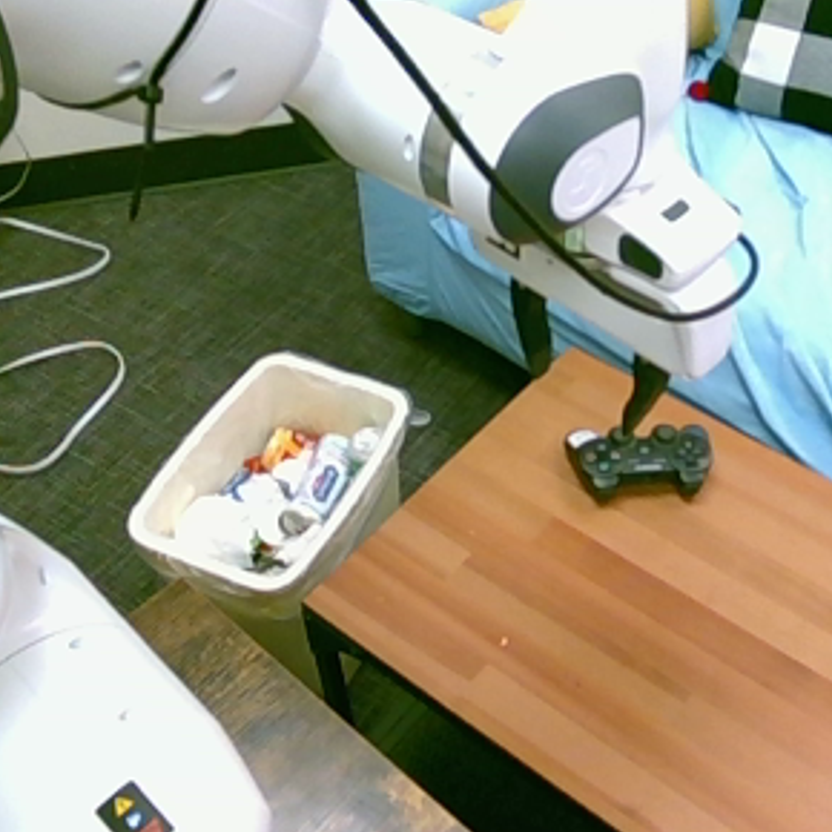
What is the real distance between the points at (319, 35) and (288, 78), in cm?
1.8
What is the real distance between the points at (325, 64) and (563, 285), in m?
0.382
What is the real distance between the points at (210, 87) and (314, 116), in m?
0.236
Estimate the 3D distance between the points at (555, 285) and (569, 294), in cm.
1.3
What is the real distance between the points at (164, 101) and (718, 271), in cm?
39.6
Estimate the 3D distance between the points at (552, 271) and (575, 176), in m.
0.192
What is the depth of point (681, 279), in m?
0.644
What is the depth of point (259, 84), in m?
0.366
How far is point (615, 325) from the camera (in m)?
0.727
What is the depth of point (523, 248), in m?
0.753
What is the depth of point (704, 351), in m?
0.687
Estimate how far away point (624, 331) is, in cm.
72.4
